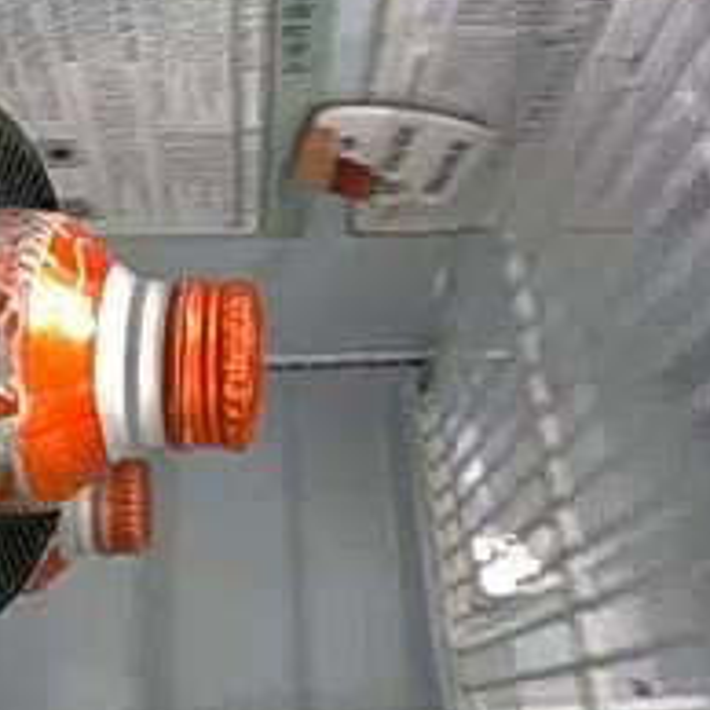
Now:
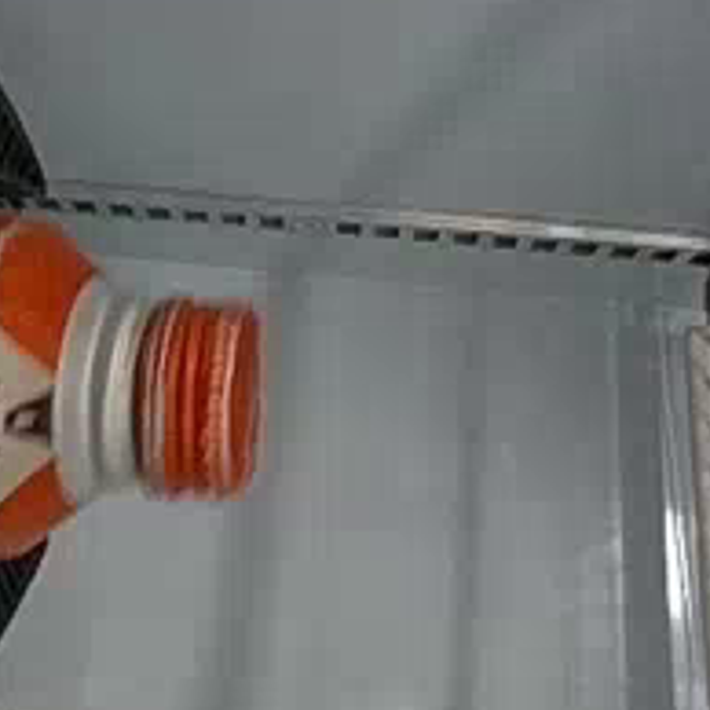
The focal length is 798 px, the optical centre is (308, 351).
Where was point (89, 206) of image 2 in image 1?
hidden
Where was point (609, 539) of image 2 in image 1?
[383, 541]
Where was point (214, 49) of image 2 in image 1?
hidden
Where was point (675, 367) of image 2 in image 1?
[412, 428]
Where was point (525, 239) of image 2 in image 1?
[307, 364]
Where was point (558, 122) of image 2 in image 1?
[303, 307]
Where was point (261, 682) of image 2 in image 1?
[176, 666]
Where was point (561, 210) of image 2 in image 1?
[322, 346]
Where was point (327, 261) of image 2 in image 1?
hidden
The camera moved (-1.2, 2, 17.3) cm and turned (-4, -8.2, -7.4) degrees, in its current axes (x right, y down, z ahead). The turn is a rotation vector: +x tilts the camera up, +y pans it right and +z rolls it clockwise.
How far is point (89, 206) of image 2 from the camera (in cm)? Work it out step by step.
Match in image 1: hidden, so can't triangulate
Depth ≈ 30.3 cm
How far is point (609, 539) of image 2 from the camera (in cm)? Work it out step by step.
Match in image 1: (383, 541)
Lens distortion: small
Without the rotation = (383, 541) rotated by (4, 8.2, 7.4) degrees = (476, 502)
Parallax in x = 476 - 609 = -133 px
Pixels from centre = 476 - 308 = 168 px
Depth = (focal length × move right - pixels from centre × move ahead) / parallax = (798 × (-1.2) - 168 × 17.3) / (-133) = (-957.6 - 2906.4) / (-133) = -3864 / (-133) = 29.1 cm
